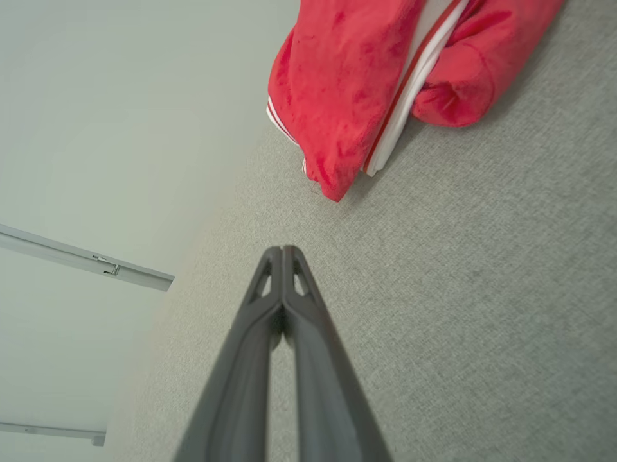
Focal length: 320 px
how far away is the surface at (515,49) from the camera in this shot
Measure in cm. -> 13.4 cm.
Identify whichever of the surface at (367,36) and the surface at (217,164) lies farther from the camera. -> The surface at (217,164).
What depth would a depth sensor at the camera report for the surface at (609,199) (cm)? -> 10.9 cm.
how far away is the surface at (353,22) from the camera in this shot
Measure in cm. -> 15.3 cm.
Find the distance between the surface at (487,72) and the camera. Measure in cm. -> 13.5 cm.
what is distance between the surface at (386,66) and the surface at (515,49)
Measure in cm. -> 5.1 cm.
